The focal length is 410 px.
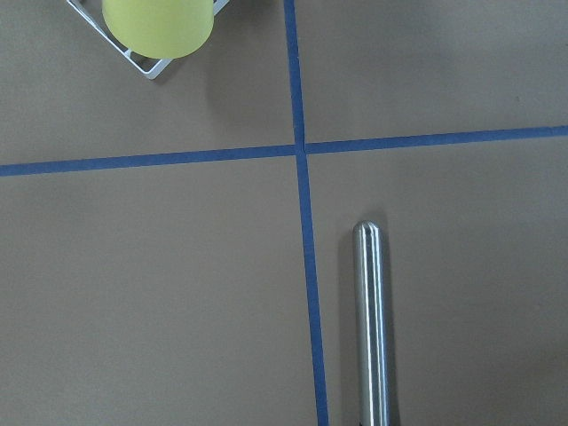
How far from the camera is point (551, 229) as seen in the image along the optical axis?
380 mm

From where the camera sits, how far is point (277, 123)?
37.4 cm

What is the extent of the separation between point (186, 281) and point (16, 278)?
0.491ft

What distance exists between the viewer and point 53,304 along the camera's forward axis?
0.363 meters

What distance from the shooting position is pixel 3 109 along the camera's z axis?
0.367 metres

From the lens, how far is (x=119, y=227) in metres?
0.367

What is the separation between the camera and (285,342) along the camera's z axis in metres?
0.368

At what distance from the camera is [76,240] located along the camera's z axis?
0.365 metres

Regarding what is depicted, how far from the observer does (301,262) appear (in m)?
0.371

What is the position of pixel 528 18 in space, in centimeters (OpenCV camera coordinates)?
(22.9, -18.6, 38.6)

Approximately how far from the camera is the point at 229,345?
14.44 inches

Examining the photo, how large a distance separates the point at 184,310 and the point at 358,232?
16.9 centimetres

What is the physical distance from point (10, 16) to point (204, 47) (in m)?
0.177

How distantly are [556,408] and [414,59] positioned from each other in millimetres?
346

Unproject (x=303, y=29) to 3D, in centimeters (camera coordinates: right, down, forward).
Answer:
(1.7, -17.0, 37.8)

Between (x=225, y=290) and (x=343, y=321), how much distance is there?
108 millimetres

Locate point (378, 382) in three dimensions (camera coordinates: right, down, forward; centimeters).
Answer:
(8.1, 14.4, 35.6)

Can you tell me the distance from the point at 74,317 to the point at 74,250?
0.059 metres
